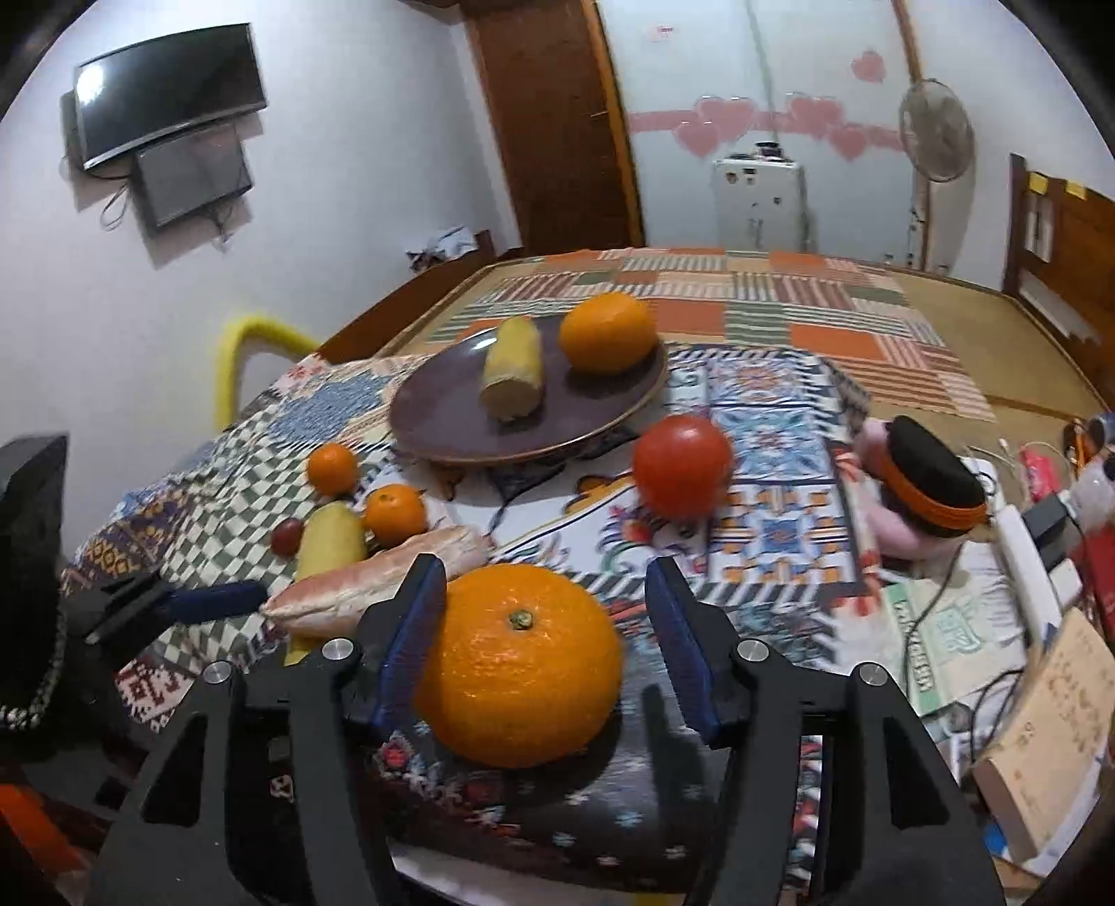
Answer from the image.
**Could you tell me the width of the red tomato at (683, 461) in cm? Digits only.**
4.3

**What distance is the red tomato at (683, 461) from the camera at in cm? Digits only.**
17.2

